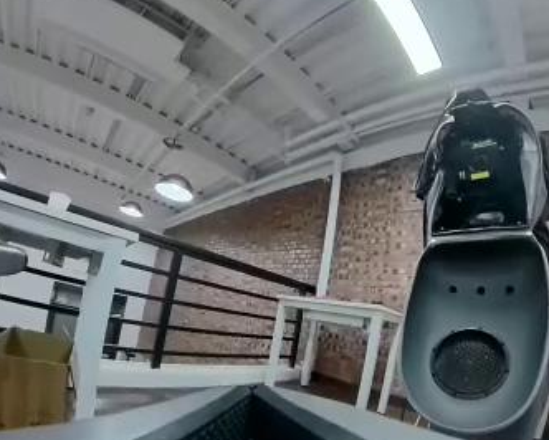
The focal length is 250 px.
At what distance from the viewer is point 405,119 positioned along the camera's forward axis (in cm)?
259.2

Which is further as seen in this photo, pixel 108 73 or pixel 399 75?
pixel 108 73

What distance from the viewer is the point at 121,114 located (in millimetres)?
3486

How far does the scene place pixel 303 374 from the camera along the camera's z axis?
217.3cm

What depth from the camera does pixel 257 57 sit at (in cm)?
244.0

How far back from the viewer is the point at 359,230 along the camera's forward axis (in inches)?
109.36

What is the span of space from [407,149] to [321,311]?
214.5cm

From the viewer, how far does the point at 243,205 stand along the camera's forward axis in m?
4.73

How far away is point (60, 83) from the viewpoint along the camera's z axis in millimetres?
2898

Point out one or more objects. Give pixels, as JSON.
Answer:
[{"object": "grey chair-like shell", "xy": [483, 338]}]

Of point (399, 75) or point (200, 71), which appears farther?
point (200, 71)

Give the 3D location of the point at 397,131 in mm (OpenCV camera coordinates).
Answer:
(1459, -1090, 2883)

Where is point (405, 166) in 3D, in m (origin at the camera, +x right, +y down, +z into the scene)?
(1.451, -0.633, 2.686)

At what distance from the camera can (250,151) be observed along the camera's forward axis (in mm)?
4383

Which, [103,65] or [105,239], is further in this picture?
[103,65]

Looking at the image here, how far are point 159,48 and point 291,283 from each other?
116.79 inches

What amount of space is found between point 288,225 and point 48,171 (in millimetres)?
6050

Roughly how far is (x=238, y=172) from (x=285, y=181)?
106.3cm
